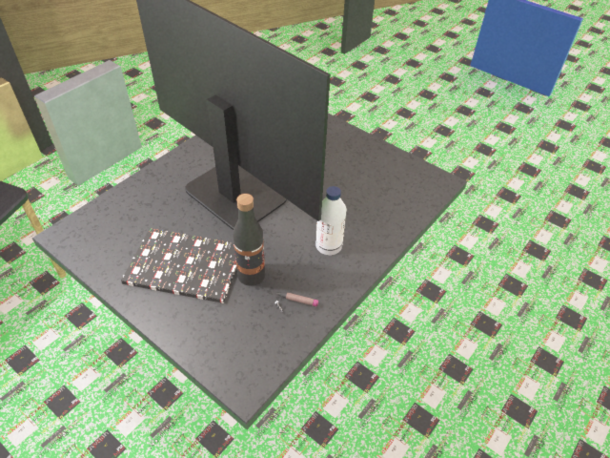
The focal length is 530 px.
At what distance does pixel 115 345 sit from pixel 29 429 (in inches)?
14.79

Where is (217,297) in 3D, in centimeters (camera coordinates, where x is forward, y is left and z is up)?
(110.1, 18.1, -14.2)

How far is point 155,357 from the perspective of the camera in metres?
1.922

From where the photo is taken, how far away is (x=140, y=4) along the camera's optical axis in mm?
1152

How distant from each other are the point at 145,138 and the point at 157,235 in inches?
67.04

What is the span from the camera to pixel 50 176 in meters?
2.554

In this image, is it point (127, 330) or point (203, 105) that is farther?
point (127, 330)

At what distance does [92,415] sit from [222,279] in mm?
981

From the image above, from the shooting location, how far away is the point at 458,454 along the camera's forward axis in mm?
1713

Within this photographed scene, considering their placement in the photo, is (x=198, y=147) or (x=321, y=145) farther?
(x=198, y=147)

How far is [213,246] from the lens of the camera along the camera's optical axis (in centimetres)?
119.3

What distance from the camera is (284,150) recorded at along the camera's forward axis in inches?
41.68

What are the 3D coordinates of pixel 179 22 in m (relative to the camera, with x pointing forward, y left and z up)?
(1.080, 0.256, 0.421)

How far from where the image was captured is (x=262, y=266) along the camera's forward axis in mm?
1114

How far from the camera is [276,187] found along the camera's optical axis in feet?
3.797

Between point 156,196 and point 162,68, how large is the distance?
306mm

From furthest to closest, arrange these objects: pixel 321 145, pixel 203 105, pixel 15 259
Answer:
pixel 15 259
pixel 203 105
pixel 321 145
